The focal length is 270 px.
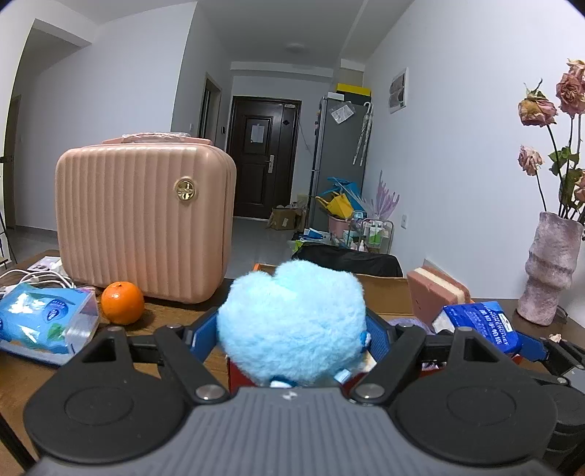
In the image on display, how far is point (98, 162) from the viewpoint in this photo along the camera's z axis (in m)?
0.310

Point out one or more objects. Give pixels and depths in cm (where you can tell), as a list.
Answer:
- orange cardboard box [384,289]: 42.4 cm
- pink sponge [435,297]: 27.8 cm
- fluffy light-blue plush toy [293,319]: 10.8 cm
- pink ribbed suitcase [146,220]: 33.8 cm
- light-blue tissue pack [40,319]

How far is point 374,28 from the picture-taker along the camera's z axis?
6.713 feet

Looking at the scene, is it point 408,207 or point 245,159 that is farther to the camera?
point 245,159

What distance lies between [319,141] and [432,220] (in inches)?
69.12

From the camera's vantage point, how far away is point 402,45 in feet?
5.600

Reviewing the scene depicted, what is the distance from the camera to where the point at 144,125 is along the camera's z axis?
220.8 cm

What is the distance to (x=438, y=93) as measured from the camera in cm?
126.1

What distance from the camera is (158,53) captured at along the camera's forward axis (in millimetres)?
1995

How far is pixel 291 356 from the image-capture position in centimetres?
10.3

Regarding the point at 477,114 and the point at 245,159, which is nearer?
the point at 477,114

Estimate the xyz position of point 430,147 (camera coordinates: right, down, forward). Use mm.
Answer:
(827, -576, 1398)

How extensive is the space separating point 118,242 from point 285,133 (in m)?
4.451

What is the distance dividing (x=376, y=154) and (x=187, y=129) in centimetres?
201.3

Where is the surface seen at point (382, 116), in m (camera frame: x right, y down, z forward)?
(0.864, -1.206, 2.277)

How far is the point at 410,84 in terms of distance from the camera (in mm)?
1648

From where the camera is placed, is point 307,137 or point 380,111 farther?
point 307,137

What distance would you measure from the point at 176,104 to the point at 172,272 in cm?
251.6
